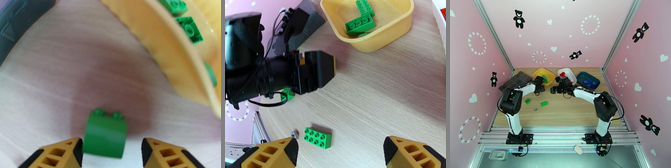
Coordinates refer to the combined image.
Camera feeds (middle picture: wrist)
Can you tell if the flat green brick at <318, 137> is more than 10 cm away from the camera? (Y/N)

Y

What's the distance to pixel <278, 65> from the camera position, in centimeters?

About 15.1 cm from the camera.

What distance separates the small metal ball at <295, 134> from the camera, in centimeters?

That's 27.3 cm.

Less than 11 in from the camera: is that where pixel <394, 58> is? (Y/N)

Y

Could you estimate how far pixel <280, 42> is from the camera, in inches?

I'd say 6.6 in.

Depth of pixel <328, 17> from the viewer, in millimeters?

Close to 214 mm.

